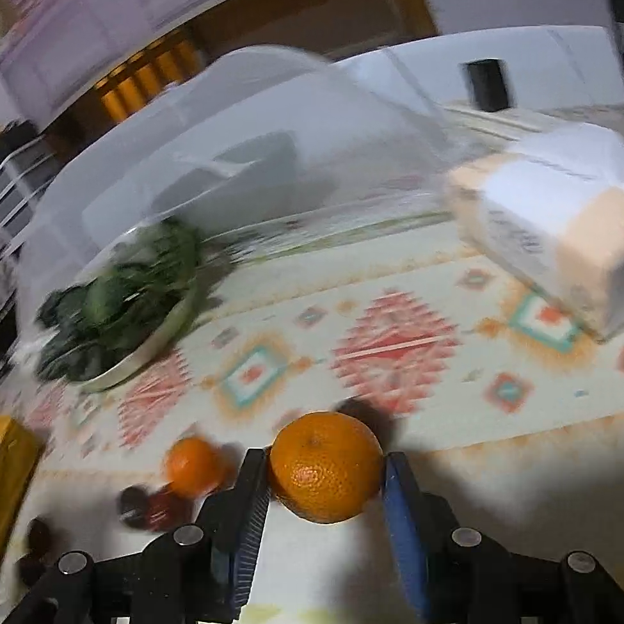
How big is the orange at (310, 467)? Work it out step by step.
True span ≈ 3.3 cm
Opposite edges: (270, 469), (383, 465)
Apparent span = √((383 − 270)² + (469 − 465)²) = 113 px
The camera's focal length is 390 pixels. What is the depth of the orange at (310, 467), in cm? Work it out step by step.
Depth = focal length × true span ÷ apparent span = 390 × 3.3 ÷ 113 = 11.4 cm
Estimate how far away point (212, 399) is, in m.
0.251
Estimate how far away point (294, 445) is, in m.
0.114
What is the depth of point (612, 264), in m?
0.131
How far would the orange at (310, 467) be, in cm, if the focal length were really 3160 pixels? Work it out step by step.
Depth = focal length × true span ÷ apparent span = 3160 × 3.3 ÷ 113 = 92.3 cm
